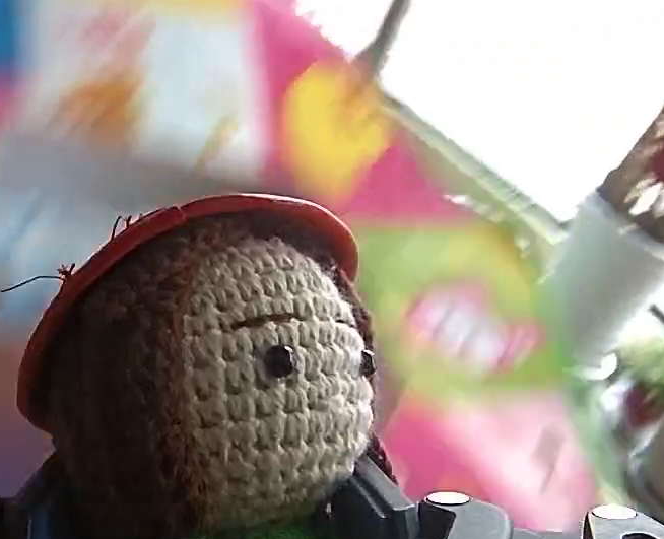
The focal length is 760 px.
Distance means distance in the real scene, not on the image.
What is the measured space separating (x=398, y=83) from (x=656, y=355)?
1.58 meters

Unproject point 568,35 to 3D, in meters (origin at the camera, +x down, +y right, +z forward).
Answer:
(-0.780, 0.815, 2.401)

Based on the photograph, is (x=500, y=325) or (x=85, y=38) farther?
(x=500, y=325)

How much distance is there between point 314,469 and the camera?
11.4cm

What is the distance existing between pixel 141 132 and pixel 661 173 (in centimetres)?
141.0

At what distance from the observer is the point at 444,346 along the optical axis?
0.52 metres

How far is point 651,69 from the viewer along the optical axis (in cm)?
218.8

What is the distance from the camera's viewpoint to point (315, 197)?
0.61 m

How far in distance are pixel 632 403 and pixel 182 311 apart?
179.4 cm

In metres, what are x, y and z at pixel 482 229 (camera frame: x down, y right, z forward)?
(-0.036, 0.139, 0.692)

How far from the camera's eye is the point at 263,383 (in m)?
0.11

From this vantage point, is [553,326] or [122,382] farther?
[553,326]

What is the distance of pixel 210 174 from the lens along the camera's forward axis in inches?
17.21

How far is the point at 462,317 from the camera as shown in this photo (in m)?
0.57

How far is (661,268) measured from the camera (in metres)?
1.54

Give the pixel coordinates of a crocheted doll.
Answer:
[237,423]

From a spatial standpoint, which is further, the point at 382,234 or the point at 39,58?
the point at 382,234

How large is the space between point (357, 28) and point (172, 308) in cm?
306.3
